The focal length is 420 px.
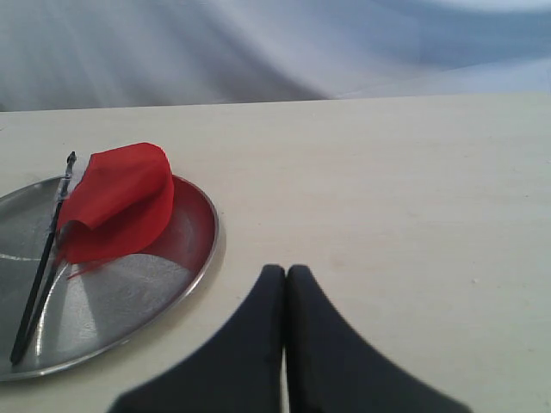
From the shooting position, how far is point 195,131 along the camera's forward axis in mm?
613

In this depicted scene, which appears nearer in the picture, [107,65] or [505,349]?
[505,349]

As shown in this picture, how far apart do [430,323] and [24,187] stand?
0.46 metres

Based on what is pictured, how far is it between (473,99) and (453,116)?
7.6 cm

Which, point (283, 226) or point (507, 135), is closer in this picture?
point (283, 226)

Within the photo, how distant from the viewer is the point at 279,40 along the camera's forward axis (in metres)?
0.84

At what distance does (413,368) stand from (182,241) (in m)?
0.23

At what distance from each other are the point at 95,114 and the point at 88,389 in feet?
1.57

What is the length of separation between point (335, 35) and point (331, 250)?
0.58m

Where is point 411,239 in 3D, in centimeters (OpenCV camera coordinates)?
(13.1, 4.9, 40.5)

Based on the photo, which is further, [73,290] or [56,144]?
[56,144]

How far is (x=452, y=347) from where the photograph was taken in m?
0.31

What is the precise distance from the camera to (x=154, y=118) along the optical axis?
2.145ft

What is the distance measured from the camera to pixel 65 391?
29.4cm

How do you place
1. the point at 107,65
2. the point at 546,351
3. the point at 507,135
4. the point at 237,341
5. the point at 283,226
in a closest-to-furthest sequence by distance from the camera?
1. the point at 237,341
2. the point at 546,351
3. the point at 283,226
4. the point at 507,135
5. the point at 107,65

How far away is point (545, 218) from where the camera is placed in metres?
0.42

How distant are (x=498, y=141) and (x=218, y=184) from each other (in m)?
0.36

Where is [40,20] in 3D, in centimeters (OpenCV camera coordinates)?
(-44.7, -32.1, 81.6)

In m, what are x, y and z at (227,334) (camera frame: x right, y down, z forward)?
(-0.009, 0.027, 0.079)

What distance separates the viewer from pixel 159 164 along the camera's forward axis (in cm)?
45.5

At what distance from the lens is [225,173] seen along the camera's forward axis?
516mm

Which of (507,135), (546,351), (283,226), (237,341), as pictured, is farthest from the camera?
(507,135)

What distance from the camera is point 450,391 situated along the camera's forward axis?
284 mm
